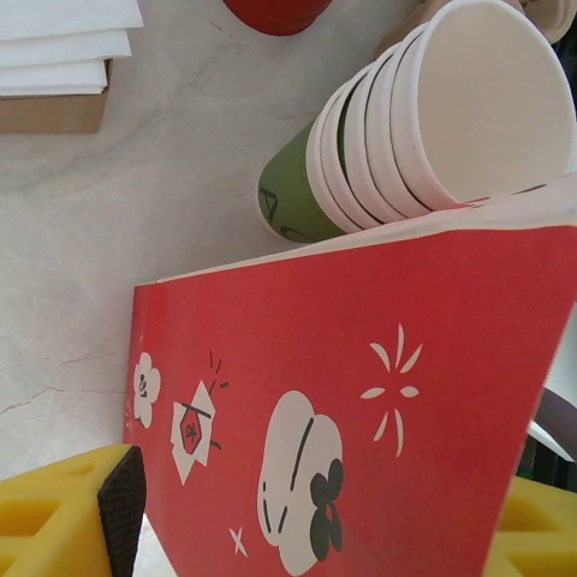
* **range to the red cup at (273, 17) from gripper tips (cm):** 31
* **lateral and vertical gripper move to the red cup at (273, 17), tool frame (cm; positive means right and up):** [1, 10]
